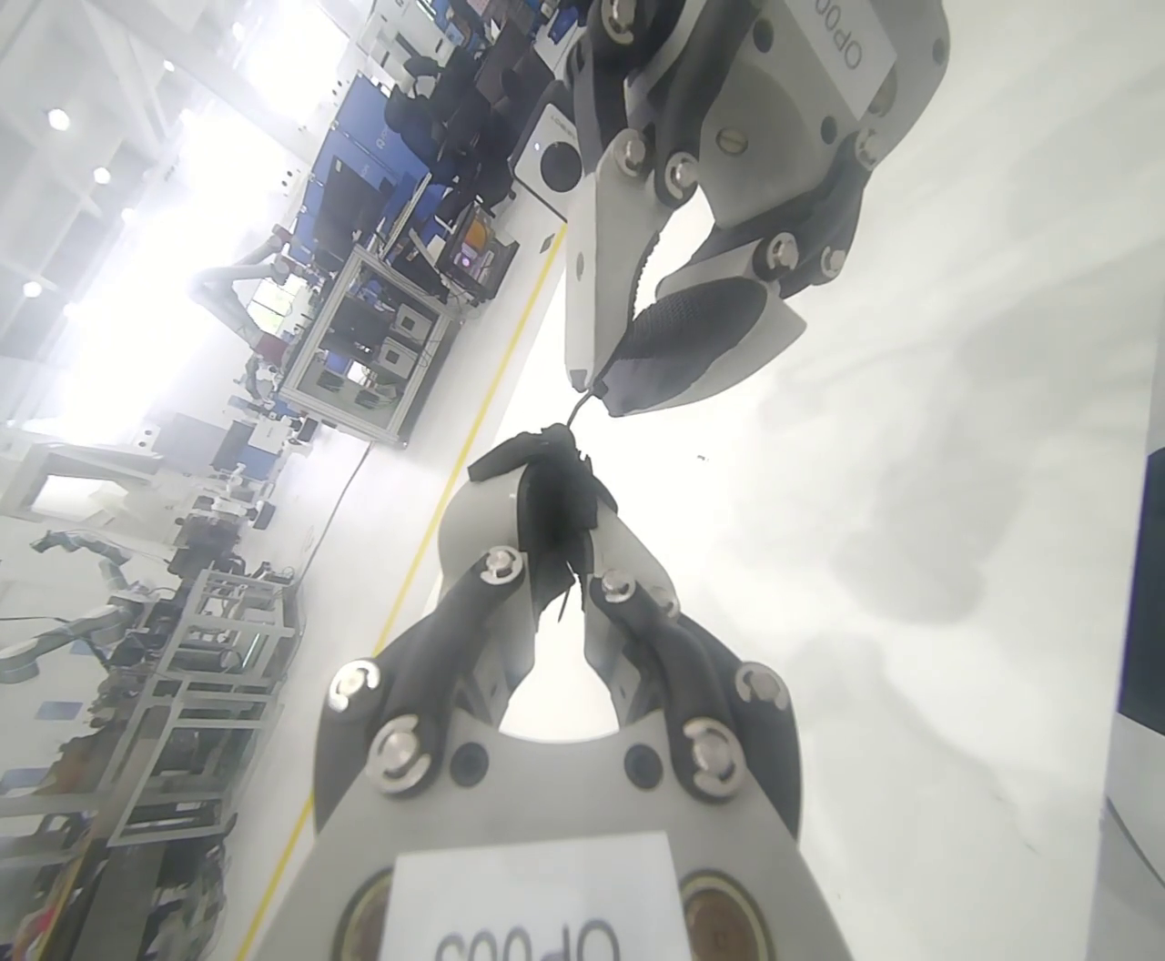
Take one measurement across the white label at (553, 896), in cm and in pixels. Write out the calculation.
Real span: about 3.4 cm
Edges: (390, 896), (678, 896)
Span in the image = 678 - 390 = 288 px
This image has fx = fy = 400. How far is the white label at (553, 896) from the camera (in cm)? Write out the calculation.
Distance from the camera = focal length * real span / span in the image = 400 * 3.4 / 288 = 4.7 cm
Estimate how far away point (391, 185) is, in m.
3.920
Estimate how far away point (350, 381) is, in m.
3.165
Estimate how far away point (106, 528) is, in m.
5.410
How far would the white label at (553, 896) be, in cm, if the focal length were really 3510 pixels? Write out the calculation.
Distance from the camera = focal length * real span / span in the image = 3510 * 3.4 / 288 = 41.4 cm
